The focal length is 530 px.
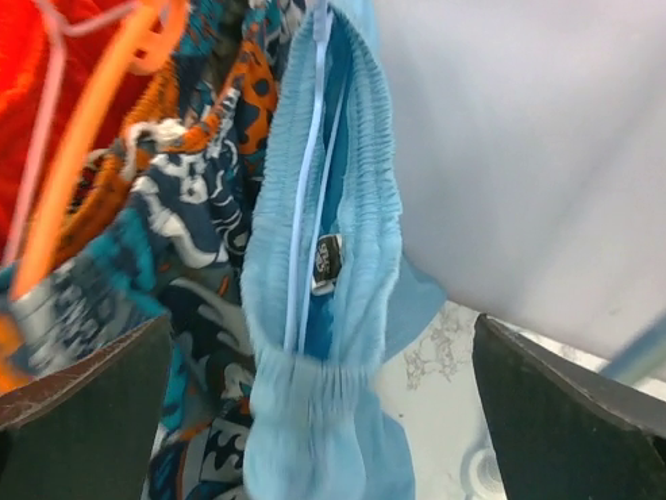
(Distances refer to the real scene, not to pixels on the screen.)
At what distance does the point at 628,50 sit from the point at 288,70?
25.9 cm

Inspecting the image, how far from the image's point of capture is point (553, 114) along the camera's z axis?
45.6 centimetres

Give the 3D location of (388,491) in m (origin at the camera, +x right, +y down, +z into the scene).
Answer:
(0.059, 0.256, 0.554)

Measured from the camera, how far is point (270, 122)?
35.5 cm

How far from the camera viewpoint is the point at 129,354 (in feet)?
0.38

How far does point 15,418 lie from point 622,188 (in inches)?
20.48

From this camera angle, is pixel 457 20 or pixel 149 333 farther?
pixel 457 20

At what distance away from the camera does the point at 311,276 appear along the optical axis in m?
0.31

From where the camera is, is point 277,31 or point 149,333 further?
point 277,31

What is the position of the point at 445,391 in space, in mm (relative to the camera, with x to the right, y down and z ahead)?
(135, 171, 636)

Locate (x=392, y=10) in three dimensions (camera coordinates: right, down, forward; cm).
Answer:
(5.0, -20.1, 44.4)

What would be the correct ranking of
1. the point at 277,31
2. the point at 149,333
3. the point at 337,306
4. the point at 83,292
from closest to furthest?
1. the point at 149,333
2. the point at 83,292
3. the point at 337,306
4. the point at 277,31

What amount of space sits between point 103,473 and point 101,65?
16.7 centimetres

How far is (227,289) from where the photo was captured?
316mm

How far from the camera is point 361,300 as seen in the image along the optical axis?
1.001 feet

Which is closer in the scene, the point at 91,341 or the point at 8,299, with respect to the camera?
the point at 8,299

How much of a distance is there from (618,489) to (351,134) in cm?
29.1

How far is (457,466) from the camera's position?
0.58 meters

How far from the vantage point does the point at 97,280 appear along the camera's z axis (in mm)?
213

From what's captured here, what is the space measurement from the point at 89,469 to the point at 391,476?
20.42 inches

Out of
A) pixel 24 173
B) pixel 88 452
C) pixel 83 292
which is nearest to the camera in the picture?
pixel 88 452

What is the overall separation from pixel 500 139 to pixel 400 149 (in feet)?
0.34

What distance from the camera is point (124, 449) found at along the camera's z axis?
0.11 metres
